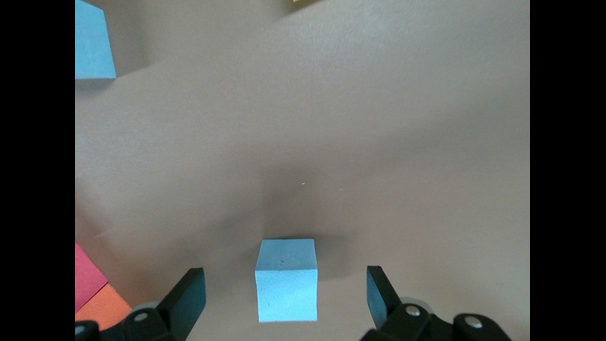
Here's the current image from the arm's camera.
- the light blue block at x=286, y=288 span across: 6 centimeters
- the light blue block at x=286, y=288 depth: 26 centimeters
